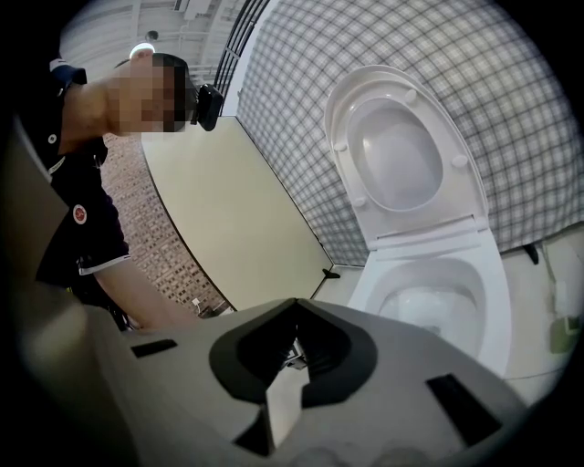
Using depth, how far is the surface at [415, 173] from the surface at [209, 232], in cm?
Best guess: 98.3 cm.
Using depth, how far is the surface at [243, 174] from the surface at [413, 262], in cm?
Best guess: 109.5 cm.
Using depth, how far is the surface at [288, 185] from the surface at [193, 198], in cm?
Best guess: 70.6 cm.
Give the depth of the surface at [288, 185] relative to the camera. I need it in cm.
Looks like 110.0 cm.
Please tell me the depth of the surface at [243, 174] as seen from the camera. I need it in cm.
97.0 cm, roughly.
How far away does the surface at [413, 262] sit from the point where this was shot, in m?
Close to 0.293 m.
